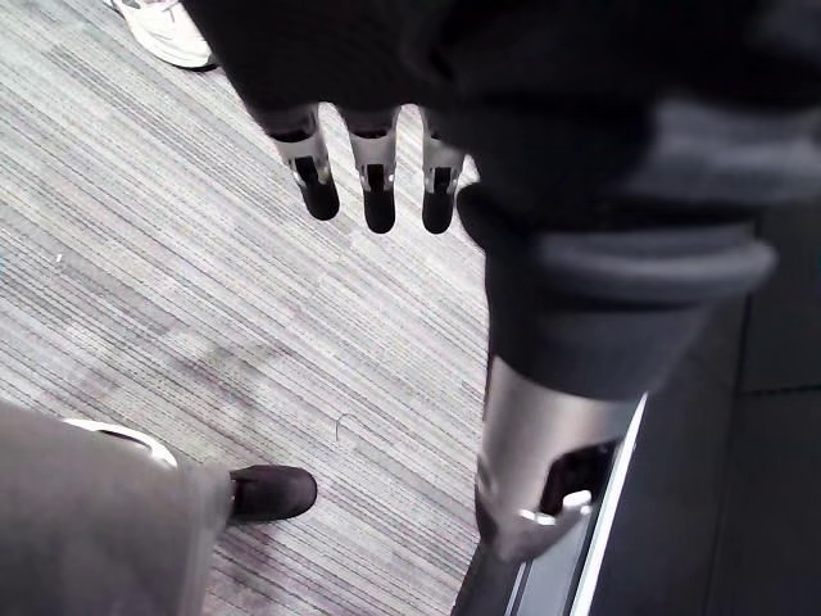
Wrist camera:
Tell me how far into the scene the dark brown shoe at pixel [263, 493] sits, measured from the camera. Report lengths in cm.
That's 44.4cm.
